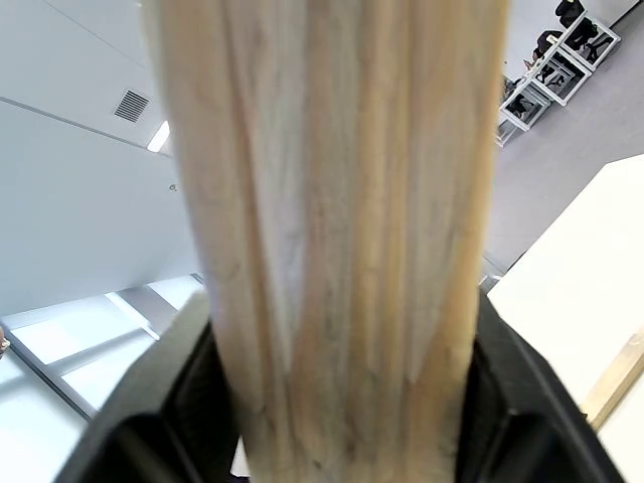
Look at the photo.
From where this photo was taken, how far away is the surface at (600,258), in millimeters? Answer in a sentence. In camera coordinates, the surface at (600,258) has a depth of 458 millimeters.
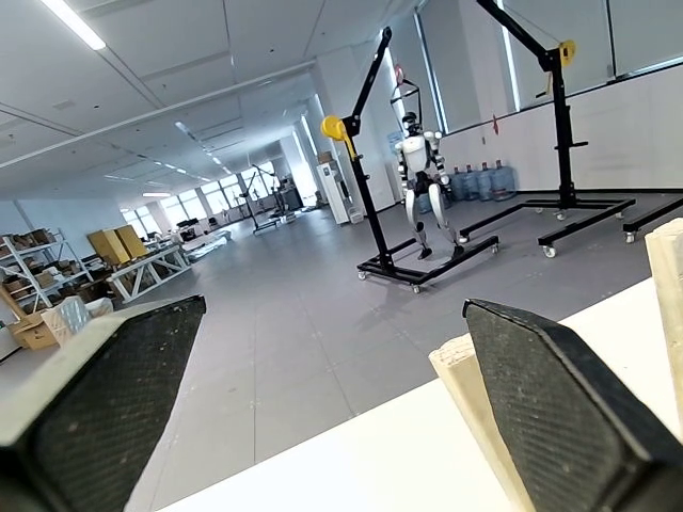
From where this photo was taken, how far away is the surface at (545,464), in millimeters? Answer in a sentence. In camera coordinates, the surface at (545,464) has a depth of 62 millimeters.
